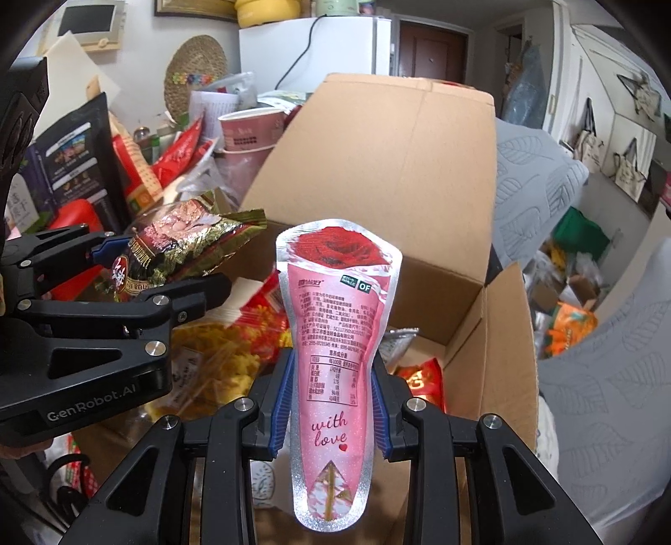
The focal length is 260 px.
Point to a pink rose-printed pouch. column 336, row 336
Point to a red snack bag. column 424, row 377
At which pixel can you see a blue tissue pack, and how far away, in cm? Not in this picture.
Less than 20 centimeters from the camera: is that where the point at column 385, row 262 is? Yes.
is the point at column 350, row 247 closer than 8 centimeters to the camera No.
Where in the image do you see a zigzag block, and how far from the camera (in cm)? Can't see any zigzag block.
